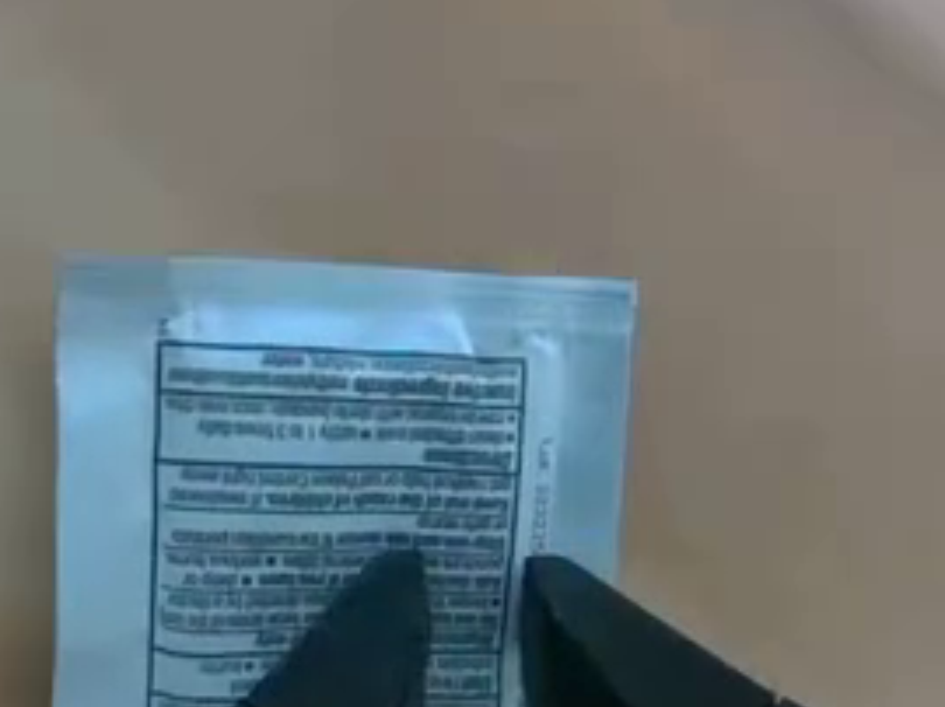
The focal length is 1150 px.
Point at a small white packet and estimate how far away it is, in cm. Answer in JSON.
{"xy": [330, 414], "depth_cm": 10.4}
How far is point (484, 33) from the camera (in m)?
0.103
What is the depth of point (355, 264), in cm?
10.3
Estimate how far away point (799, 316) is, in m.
0.108
